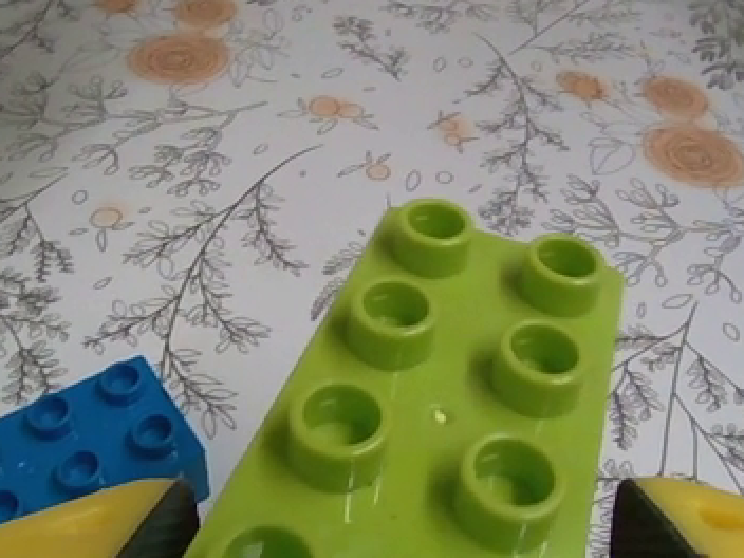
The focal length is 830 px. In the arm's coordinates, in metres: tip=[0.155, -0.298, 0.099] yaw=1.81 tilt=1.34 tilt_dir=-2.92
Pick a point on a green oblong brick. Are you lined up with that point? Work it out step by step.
Green oblong brick: at (436, 428)
Where the gripper would land, going straight down: (405, 518)
Error right in the image ≈ 0.002 m
Error up in the image ≈ -0.001 m
Image right, in the arm's axes = (cos(yaw), sin(yaw)) = (cos(1.81), sin(1.81)) = (-0.237, 0.972)
Image up, in the arm's axes = (-sin(yaw), cos(yaw)) = (-0.972, -0.237)
Move = error right · image right + error up · image up = 0.002 · (-0.237, 0.972) + (-0.001) · (-0.972, -0.237) = (0.000, 0.002) m
Target = tip + move = (0.155, -0.298) + (0.000, 0.002) = (0.155, -0.296) m
Length of the move = √(0.000² + 0.002²) = 0.002 m
Lined up (within 0.02 m)? 0.002 < 0.02, so yes
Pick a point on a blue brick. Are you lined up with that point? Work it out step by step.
Blue brick: at (24, 449)
Where the gripper would land, going straight down: (405, 518)
Error right in the image ≈ -0.074 m
Error up in the image ≈ 0.050 m
Image right, in the arm's axes = (cos(yaw), sin(yaw)) = (cos(1.81), sin(1.81)) = (-0.237, 0.972)
Image up, in the arm's axes = (-sin(yaw), cos(yaw)) = (-0.972, -0.237)
Move = error right · image right + error up · image up = -0.074 · (-0.237, 0.972) + 0.050 · (-0.972, -0.237) = (-0.031, -0.084) m
Target = tip + move = (0.155, -0.298) + (-0.031, -0.084) = (0.124, -0.382) m
Length of the move = √((-0.031)² + (-0.084)²) = 0.090 m
Lined up (within 0.02 m)? 0.090 ≥ 0.02, so no
